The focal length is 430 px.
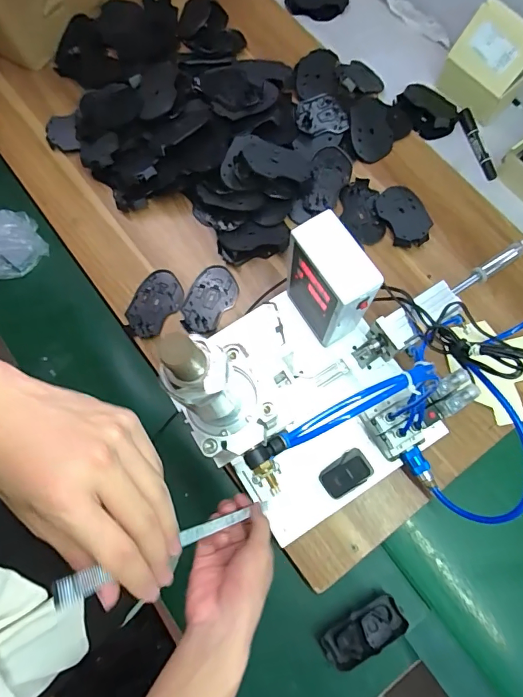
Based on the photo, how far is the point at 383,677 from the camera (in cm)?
57.0

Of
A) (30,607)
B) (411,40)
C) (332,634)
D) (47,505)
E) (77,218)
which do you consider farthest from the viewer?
(411,40)

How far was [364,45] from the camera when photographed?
2.851ft

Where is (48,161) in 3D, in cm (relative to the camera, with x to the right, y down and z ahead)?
(-38.5, -33.9, 78.1)

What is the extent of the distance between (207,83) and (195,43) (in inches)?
4.67

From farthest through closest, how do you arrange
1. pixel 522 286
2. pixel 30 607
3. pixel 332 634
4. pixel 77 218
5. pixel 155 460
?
pixel 77 218, pixel 522 286, pixel 332 634, pixel 30 607, pixel 155 460

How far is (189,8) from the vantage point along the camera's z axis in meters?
0.852

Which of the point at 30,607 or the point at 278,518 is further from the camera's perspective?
the point at 278,518

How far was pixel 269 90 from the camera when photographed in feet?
2.474

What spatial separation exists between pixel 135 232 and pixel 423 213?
1.574ft

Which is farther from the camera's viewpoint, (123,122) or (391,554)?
(123,122)

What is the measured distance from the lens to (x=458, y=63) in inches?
29.79

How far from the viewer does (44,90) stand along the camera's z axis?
0.797 meters

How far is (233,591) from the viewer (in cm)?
37.8

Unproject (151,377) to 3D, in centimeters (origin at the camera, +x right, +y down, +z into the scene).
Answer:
(-18.3, 4.8, 72.2)

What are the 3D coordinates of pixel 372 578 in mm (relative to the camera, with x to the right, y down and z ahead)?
(158, 329, 618)

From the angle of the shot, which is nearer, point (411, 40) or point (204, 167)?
point (204, 167)

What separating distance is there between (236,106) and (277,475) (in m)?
0.605

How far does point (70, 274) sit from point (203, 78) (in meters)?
0.416

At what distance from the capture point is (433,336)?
523 mm

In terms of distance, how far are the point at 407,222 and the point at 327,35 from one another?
19.40 inches

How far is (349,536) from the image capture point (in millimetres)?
588

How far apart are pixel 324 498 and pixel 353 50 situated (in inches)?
33.04
